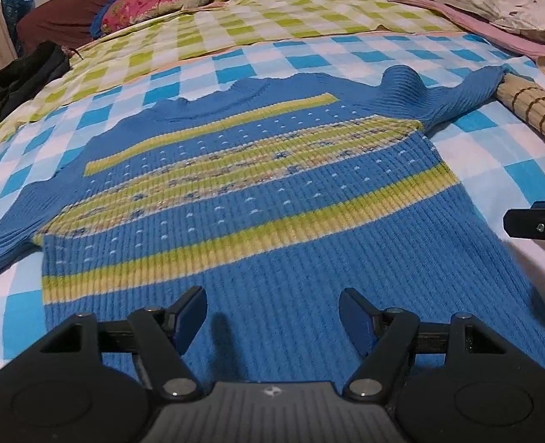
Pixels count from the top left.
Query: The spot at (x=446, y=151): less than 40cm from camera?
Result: yes
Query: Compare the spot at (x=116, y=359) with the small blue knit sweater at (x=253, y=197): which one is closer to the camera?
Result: The spot at (x=116, y=359) is nearer the lens.
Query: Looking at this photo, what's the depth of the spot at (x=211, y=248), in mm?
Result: The camera is 204mm from the spot at (x=211, y=248).
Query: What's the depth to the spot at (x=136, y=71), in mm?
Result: 518mm or so.
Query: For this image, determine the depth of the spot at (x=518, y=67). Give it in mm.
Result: The spot at (x=518, y=67) sits about 389mm away.
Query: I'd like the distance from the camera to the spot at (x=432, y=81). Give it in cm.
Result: Roughly 35.6cm from the viewpoint.
